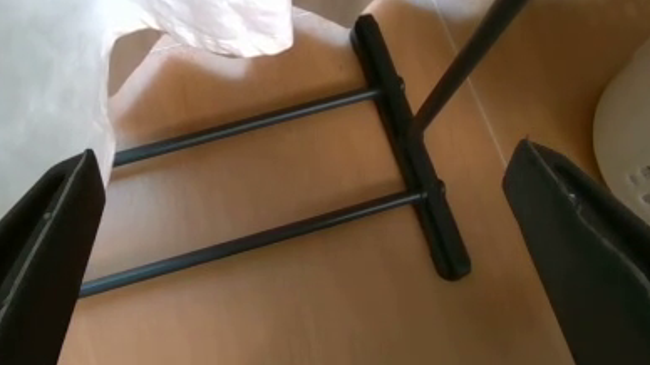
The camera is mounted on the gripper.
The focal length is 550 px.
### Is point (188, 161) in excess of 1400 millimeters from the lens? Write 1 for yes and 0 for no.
0

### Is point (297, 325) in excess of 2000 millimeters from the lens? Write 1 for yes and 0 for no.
0

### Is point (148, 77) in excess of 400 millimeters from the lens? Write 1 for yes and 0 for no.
1

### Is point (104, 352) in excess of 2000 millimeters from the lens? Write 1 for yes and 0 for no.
0

